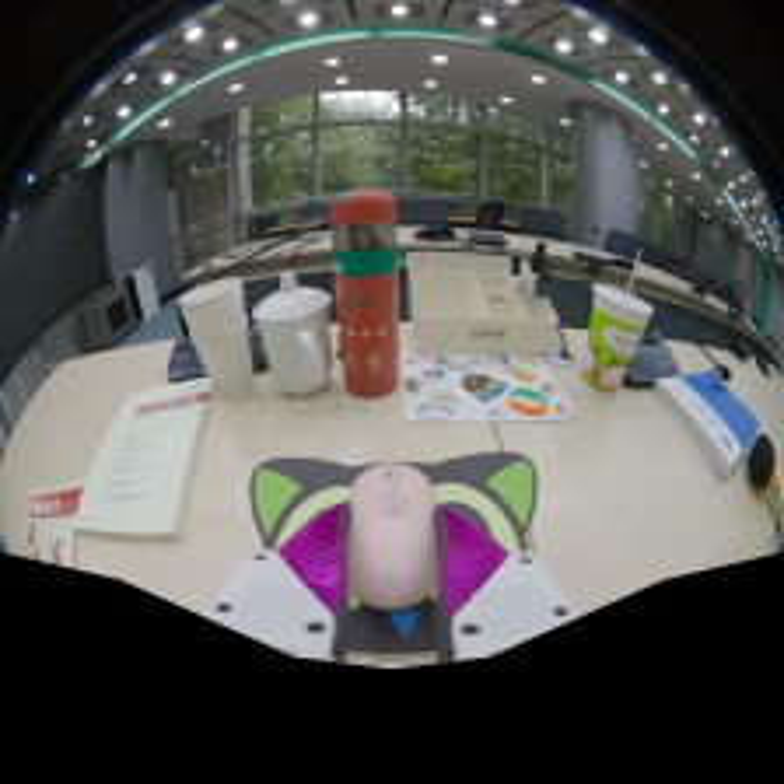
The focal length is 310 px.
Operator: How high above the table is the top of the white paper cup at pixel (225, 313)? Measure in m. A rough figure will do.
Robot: 0.13 metres.
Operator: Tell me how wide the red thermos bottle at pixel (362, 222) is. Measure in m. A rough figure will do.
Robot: 0.06 metres.
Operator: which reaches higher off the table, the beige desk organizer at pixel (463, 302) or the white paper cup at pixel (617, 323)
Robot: The white paper cup.
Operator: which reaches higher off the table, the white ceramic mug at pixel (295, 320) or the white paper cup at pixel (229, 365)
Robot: The white ceramic mug.
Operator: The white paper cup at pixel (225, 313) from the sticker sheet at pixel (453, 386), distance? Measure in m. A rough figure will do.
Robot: 0.27 metres.
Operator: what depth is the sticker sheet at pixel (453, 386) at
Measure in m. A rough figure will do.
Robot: 0.36 metres.
